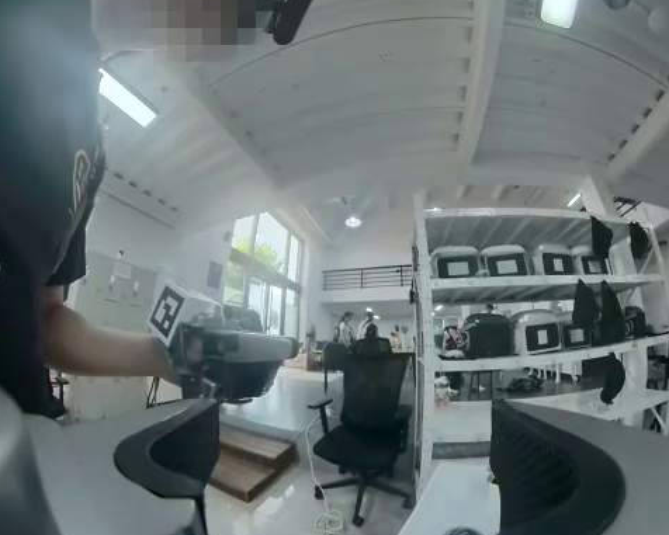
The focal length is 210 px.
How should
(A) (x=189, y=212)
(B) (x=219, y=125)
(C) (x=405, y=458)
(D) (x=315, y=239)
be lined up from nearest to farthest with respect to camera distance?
(C) (x=405, y=458)
(B) (x=219, y=125)
(A) (x=189, y=212)
(D) (x=315, y=239)

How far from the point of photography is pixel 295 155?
2099 mm

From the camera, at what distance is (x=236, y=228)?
4409 mm

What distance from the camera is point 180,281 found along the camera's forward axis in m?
2.92

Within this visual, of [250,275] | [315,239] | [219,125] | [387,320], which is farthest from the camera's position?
[315,239]

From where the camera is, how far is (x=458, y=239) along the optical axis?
1406 mm

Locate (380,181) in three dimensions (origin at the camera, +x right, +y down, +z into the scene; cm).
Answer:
(44.0, -86.1, 205.3)

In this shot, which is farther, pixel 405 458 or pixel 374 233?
pixel 374 233

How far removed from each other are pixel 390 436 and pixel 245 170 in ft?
9.11

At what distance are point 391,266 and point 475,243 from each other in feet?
15.04

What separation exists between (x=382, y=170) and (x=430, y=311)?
159.9cm

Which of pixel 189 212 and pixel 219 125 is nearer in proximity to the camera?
pixel 219 125

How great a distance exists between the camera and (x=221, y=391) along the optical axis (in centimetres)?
21.9

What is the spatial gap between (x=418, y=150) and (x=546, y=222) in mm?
1334

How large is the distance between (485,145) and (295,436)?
10.537 feet

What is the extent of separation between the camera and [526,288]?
3.180 feet

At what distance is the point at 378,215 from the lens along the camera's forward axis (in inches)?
245.77

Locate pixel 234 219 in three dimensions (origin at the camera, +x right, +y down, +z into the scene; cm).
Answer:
(-129.9, -63.8, 267.6)

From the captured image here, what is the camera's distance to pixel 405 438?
1043 millimetres

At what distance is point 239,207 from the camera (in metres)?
2.58

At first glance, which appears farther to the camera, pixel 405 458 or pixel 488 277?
pixel 405 458

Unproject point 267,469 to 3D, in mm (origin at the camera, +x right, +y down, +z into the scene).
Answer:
(-548, 1495, 1156)

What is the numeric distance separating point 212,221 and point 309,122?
1.86m
